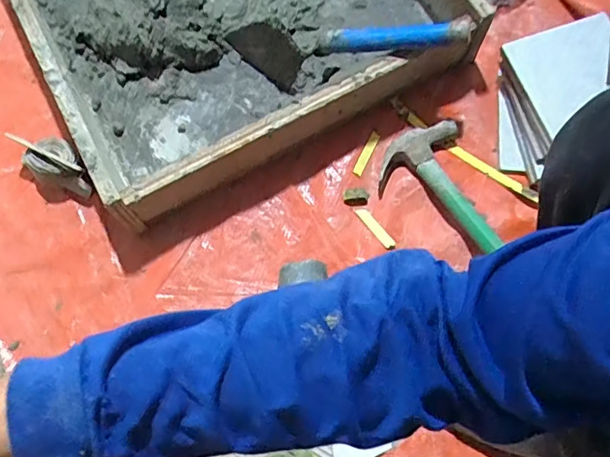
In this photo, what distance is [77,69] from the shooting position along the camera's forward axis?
27.86 inches

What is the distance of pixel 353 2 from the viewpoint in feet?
2.38

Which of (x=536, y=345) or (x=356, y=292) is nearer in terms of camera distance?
(x=536, y=345)

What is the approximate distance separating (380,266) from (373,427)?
0.09 metres

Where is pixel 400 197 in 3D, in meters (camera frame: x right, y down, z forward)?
(0.122, -0.040, 0.668)

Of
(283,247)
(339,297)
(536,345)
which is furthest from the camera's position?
(283,247)

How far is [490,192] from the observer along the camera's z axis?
2.219 ft

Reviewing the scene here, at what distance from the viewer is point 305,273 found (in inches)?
22.55

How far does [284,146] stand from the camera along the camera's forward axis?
66.4cm

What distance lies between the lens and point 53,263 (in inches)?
25.65

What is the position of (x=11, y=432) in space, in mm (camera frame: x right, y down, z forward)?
(-118, 82, 209)

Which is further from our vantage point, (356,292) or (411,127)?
(411,127)

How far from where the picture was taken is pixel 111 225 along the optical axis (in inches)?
26.31

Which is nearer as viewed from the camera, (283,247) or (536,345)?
(536,345)

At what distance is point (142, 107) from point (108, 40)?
9.5cm

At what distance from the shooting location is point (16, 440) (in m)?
0.21

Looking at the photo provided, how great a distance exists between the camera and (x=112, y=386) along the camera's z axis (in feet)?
0.74

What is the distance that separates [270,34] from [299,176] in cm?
19.2

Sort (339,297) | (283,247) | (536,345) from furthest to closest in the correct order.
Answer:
(283,247)
(339,297)
(536,345)

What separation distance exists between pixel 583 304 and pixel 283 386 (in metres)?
0.14

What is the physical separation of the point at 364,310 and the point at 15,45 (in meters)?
0.72

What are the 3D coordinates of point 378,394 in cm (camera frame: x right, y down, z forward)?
(3.8, 8.5, 26.6)

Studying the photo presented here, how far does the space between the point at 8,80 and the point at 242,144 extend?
384 mm
